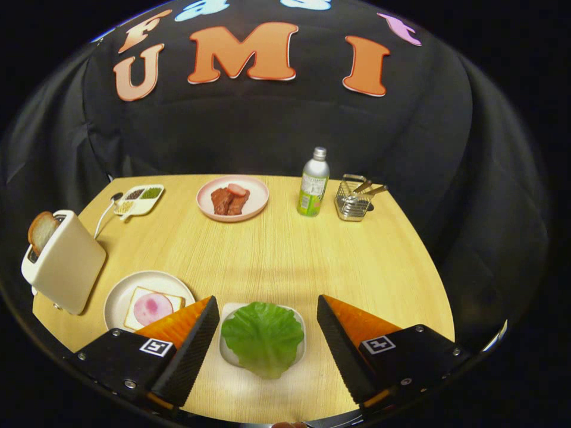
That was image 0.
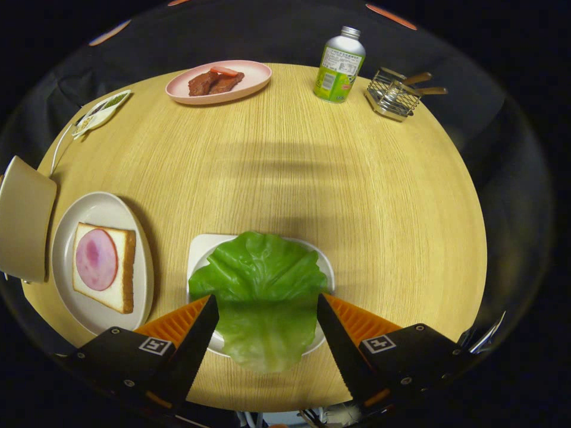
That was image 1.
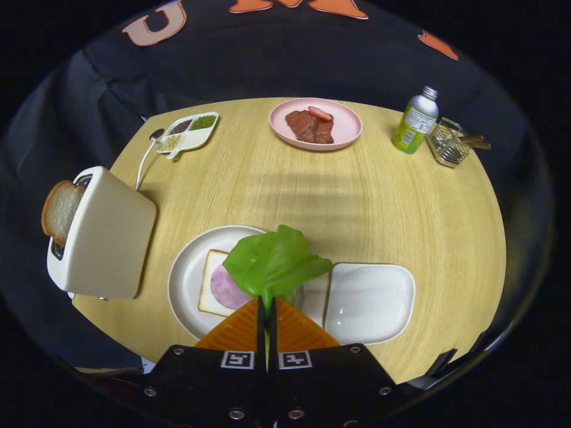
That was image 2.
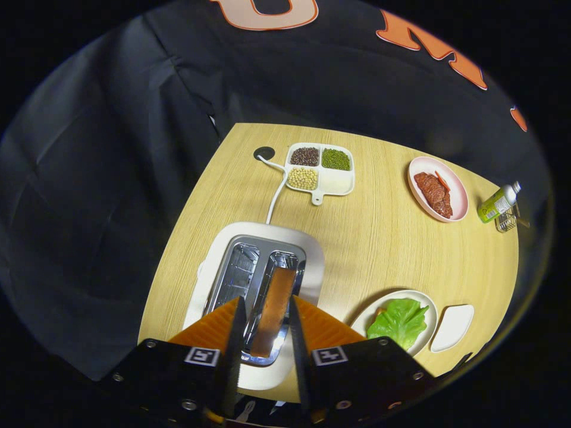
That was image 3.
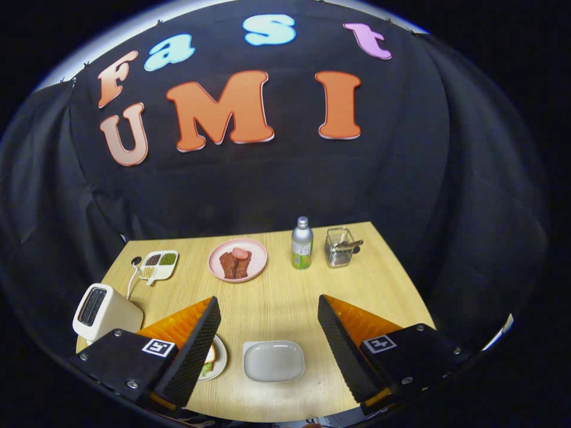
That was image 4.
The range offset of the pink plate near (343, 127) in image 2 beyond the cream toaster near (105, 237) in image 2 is 21 cm.
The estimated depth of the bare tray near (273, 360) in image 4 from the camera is 31 cm.
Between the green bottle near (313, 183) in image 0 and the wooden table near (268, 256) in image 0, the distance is 21 cm.
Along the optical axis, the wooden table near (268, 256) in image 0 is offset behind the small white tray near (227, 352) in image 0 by 18 cm.
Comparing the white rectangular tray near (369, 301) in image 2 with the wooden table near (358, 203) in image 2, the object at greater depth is the wooden table.
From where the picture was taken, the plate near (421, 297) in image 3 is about 26 cm away.
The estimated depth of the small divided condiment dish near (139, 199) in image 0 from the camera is 49 cm.
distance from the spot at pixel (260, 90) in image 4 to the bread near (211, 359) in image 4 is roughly 87 cm
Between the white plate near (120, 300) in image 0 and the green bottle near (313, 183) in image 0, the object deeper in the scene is the green bottle.
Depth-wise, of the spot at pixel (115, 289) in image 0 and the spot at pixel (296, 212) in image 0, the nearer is the spot at pixel (115, 289) in image 0.
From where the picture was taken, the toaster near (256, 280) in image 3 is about 18 cm away.
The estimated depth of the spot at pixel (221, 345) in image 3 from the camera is 7 cm.
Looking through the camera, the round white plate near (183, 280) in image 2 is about 25 cm away.
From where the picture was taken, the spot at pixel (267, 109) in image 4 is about 56 cm away.
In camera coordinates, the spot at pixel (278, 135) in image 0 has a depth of 63 cm.
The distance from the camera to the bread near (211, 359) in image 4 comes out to 29 cm.
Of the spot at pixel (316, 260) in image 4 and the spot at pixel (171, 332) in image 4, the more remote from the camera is the spot at pixel (316, 260) in image 4.
